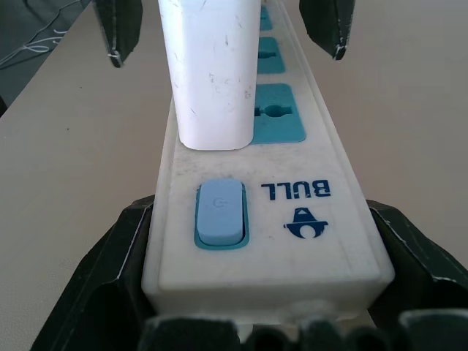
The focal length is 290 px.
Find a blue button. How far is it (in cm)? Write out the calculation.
Position in the image: (219, 213)
Opposite edges: (220, 178), (220, 246)
Span in pixels = 246 - 178 = 68 px
Real span ≈ 1.7 cm
Distance from the camera = focal length * real span / span in pixels = 290 * 1.7 / 68 = 7.2 cm
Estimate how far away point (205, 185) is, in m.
0.07
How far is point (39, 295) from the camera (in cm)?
9.9
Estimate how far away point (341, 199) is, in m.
0.07
